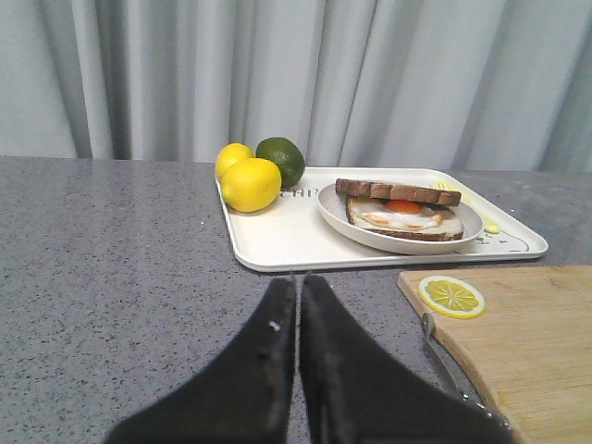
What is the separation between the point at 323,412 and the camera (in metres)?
0.08

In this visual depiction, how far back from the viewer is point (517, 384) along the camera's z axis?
32.8 centimetres

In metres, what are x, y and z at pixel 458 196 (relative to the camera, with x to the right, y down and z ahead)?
(0.192, -0.006, 0.542)

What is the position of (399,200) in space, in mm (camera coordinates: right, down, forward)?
(124, -1, 552)

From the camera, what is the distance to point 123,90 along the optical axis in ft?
2.17

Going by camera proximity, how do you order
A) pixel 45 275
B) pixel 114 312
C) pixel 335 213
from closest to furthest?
pixel 114 312, pixel 45 275, pixel 335 213

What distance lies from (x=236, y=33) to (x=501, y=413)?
56.7 cm

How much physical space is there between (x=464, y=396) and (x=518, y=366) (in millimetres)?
51

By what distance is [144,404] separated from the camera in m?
0.29

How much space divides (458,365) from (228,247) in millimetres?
249

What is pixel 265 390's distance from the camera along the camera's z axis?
0.227ft

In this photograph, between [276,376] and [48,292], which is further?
[48,292]

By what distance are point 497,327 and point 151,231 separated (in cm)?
35.4

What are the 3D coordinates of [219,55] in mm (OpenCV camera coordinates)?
(-110, -208, 651)

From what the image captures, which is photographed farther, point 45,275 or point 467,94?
point 467,94

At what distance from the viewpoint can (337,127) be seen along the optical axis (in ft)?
2.45

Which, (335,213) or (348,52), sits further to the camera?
(348,52)

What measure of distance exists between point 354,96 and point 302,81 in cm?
9.6

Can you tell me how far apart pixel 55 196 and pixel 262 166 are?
0.820 feet

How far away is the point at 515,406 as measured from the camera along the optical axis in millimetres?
309

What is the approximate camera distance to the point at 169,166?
672 millimetres

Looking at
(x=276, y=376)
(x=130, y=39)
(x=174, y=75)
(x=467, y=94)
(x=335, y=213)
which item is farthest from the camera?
(x=467, y=94)

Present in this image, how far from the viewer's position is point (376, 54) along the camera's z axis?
70.6 centimetres
